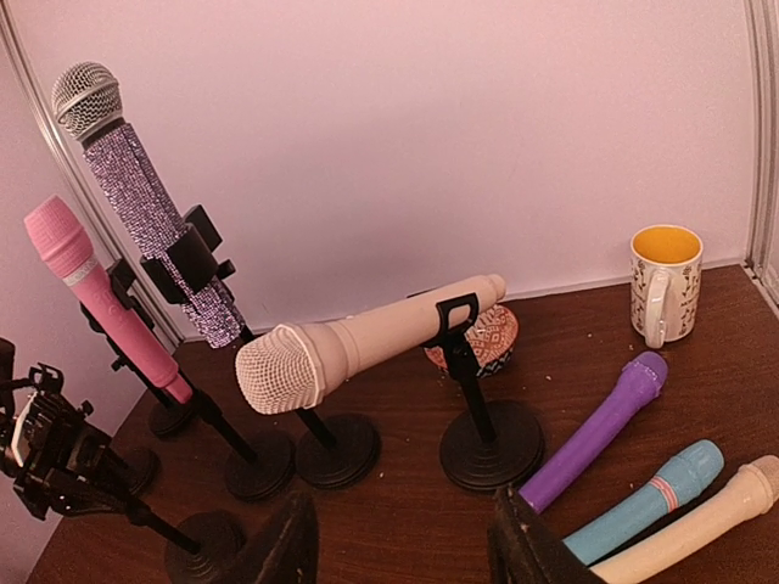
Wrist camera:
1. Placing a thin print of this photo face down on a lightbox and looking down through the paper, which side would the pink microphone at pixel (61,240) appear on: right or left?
Right.
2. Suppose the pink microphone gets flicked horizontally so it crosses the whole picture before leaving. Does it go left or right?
Right.
